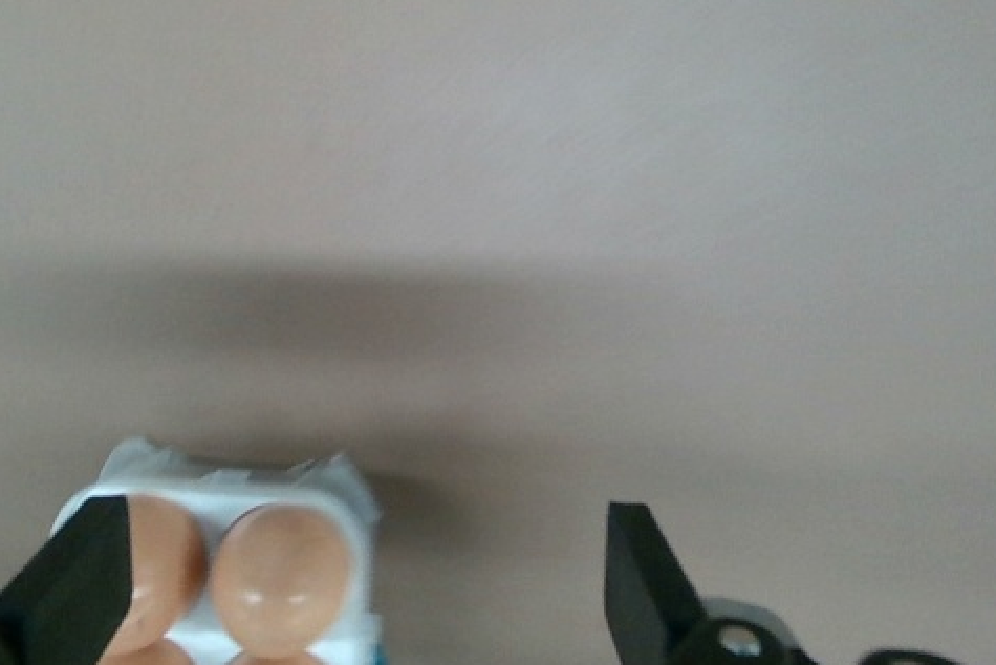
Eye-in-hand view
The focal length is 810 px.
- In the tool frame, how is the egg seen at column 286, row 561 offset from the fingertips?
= 2.9 centimeters to the left, then 4.2 centimeters down, then 5.9 centimeters forward
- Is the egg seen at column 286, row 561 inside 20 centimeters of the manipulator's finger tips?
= yep
